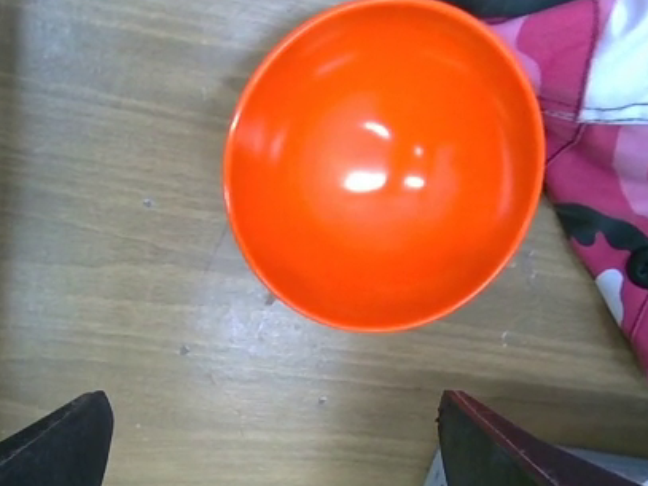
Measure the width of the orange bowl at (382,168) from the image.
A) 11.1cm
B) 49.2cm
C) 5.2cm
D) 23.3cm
A
